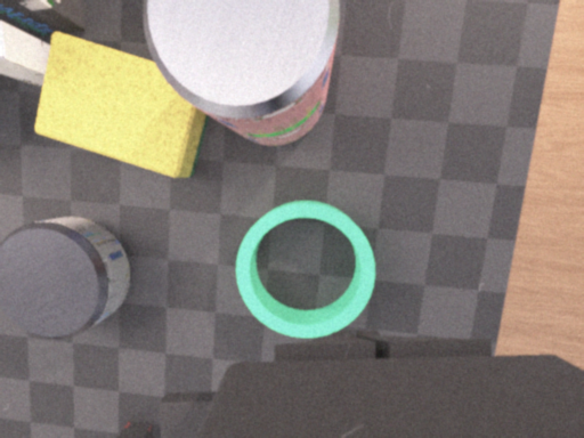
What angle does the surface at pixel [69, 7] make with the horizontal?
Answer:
90 deg
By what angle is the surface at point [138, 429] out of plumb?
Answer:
0 deg
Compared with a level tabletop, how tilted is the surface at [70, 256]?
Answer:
0 deg
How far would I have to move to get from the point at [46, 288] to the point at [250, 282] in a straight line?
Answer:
14 centimetres
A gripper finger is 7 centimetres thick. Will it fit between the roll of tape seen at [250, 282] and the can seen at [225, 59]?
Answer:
No
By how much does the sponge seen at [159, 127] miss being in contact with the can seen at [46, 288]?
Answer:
5 centimetres
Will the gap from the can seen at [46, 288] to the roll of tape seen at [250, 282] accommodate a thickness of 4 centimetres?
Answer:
Yes
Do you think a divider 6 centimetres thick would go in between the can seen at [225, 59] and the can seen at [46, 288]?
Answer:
Yes
